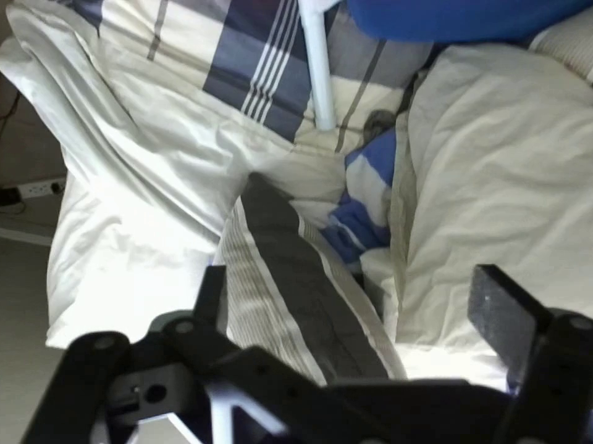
depth at the surface at (411, 322):
571 millimeters.
the surface at (544, 59) depth (from camera):
649 millimeters.
measured distance the surface at (496, 228) to the surface at (411, 322):
151 millimeters.
the surface at (517, 28) / the surface at (383, 330) distance:
471 millimeters.
the surface at (517, 28) depth value:
671 millimeters.
